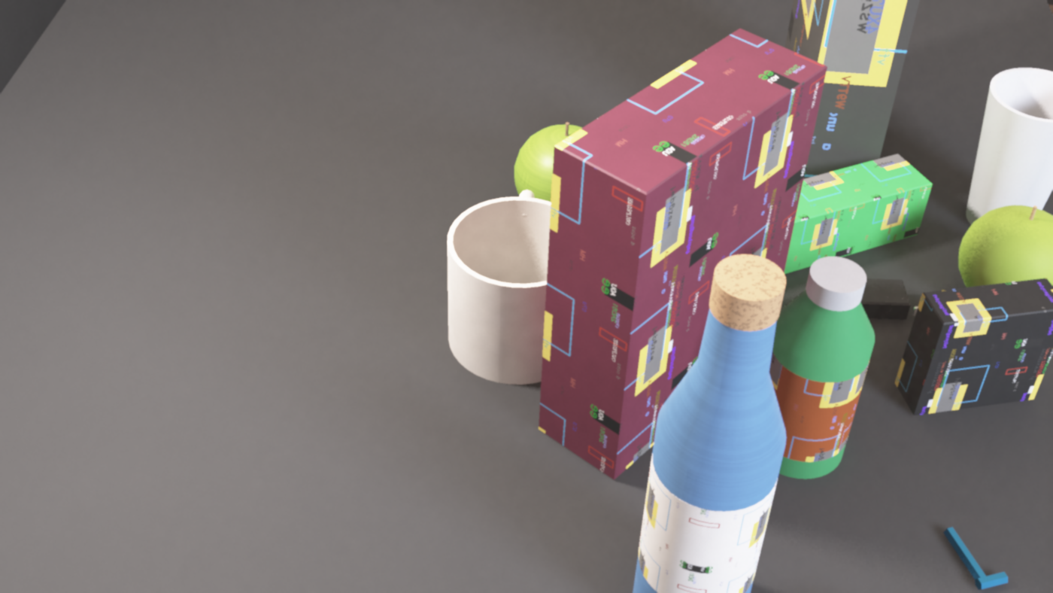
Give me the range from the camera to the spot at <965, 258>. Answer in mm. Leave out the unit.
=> 873
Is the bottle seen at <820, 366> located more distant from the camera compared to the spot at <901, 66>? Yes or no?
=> No
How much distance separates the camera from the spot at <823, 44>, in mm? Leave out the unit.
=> 888
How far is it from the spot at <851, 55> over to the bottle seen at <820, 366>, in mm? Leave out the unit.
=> 276
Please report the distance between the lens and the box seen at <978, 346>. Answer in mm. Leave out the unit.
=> 782
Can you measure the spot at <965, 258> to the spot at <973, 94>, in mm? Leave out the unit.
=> 277
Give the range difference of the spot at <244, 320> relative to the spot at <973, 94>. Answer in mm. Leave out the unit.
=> -235
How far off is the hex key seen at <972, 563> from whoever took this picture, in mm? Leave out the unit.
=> 723
